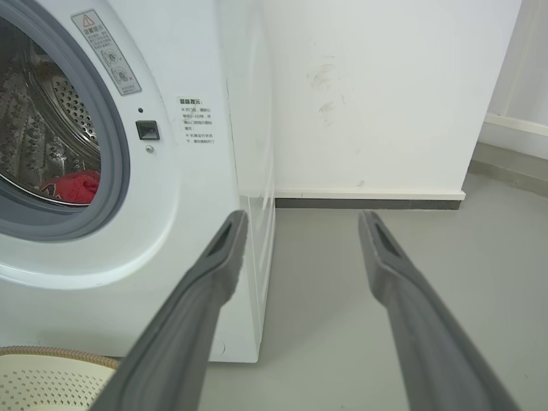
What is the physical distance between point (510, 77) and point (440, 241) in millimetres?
945

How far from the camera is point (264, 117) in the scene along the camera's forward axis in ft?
1.952

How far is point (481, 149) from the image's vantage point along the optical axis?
1332mm

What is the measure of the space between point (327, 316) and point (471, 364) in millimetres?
657

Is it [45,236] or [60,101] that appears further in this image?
[60,101]

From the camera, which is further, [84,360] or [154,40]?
[84,360]

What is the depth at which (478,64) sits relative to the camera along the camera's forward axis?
2.471 ft

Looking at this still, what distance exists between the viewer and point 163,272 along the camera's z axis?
1.417 feet

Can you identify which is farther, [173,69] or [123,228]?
[123,228]

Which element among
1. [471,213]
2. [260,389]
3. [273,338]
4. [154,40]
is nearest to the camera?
[154,40]

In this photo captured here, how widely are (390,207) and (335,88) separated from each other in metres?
0.472

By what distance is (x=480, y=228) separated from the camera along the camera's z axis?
89.1 centimetres

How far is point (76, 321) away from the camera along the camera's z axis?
521mm

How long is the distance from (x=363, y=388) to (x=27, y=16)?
2.358ft

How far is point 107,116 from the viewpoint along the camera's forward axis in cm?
33.2

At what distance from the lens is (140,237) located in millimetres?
425

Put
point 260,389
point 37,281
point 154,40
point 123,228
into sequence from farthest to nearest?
1. point 260,389
2. point 37,281
3. point 123,228
4. point 154,40

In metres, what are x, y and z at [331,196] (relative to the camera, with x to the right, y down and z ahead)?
(0.212, -0.033, 1.015)

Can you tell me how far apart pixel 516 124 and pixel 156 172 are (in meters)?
1.593

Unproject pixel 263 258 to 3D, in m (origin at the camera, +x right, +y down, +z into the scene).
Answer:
(-0.022, 0.114, 0.616)

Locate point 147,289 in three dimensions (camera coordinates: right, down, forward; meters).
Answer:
(-0.196, 0.130, 0.457)

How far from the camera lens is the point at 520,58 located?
1117mm

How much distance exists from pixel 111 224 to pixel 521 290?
36.58 inches
